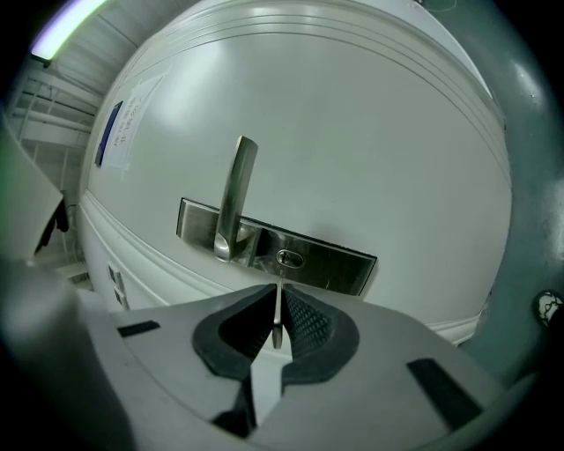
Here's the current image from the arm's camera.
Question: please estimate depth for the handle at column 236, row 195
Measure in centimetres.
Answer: about 11.9 centimetres

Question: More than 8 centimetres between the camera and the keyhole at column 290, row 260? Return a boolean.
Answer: true

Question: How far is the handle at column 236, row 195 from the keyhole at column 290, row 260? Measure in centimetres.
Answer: about 11.0 centimetres

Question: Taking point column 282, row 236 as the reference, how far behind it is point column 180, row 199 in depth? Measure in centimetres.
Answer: about 2.7 centimetres

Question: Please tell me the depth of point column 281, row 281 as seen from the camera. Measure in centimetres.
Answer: about 18.7 centimetres

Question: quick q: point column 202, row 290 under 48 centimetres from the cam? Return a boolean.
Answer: true

